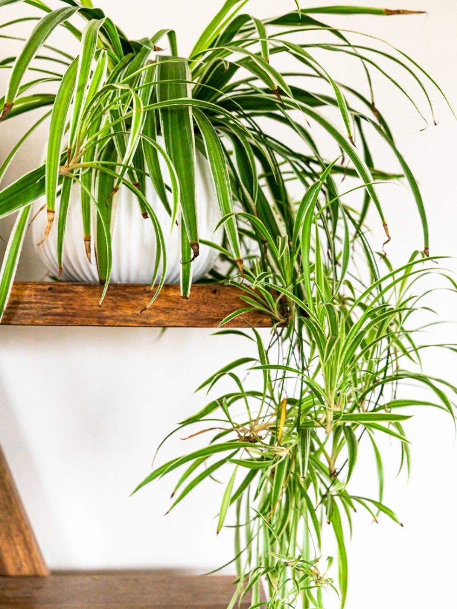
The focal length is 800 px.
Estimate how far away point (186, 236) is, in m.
0.671
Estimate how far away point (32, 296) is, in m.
0.719
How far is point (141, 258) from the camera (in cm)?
73.7
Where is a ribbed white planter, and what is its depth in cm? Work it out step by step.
Position in the image: (132, 236)
Opposite edges: (39, 252), (220, 217)
Size in the image = sqrt((220 - 39)^2 + (252 - 217)^2) = 184 px
True size ≈ 17.0 cm
Depth = focal length * true size / size in the image = 800 * 17.0 / 184 = 73.9 cm
